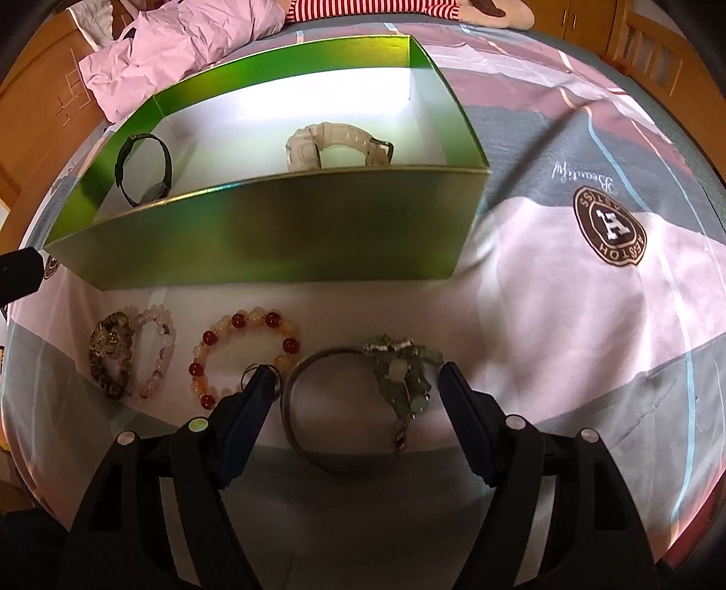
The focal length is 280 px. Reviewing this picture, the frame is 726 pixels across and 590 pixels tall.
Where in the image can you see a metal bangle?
(318, 409)

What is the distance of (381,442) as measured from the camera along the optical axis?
110mm

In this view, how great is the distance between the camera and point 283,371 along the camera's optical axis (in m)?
0.13

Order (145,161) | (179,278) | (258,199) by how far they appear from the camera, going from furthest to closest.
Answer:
(145,161) → (179,278) → (258,199)

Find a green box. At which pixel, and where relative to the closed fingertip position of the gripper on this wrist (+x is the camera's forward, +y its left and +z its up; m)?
(272, 235), offset (-0.021, 0.036, 0.061)

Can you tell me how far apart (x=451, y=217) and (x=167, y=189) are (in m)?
0.24

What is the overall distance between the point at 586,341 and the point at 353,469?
140mm

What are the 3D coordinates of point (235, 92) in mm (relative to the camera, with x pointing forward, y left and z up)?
(203, 122, 201)

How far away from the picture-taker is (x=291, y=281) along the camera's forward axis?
14.5cm

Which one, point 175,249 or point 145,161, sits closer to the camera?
point 175,249

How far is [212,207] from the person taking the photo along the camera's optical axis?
9.0 centimetres

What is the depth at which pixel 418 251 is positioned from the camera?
0.12 m

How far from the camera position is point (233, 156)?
0.671ft

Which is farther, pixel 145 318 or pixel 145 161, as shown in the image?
pixel 145 161

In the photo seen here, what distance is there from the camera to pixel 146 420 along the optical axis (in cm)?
11.8

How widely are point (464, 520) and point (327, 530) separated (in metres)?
0.06

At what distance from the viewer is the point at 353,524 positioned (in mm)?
94

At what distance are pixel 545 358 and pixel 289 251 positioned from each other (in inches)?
5.34

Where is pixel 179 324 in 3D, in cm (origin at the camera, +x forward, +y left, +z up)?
(14.2, 10.7, -1.7)
